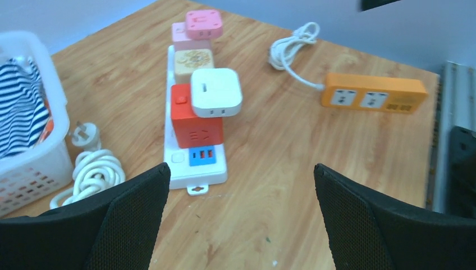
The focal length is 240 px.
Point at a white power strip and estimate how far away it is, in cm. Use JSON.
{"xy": [191, 177], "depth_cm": 29.6}
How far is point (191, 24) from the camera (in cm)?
37.7
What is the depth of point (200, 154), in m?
0.315
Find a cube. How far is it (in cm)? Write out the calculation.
Position in the image: (204, 23)
Endpoints: (186, 25), (222, 23)
Span in the image = √((222 − 186)² + (25 − 23)²) = 36 px
True span ≈ 5.6 cm
Distance from the camera = focal length × true span ÷ span in the image = 240 × 5.6 ÷ 36 = 37.3 cm
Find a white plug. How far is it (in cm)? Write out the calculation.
Position in the image: (215, 87)
Endpoints: (190, 93), (241, 92)
Span in the image = √((241 − 190)² + (93 − 92)²) = 51 px
True span ≈ 5.8 cm
Distance from the camera = focal length × true span ÷ span in the image = 240 × 5.8 ÷ 51 = 27.3 cm
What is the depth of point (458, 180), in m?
0.320
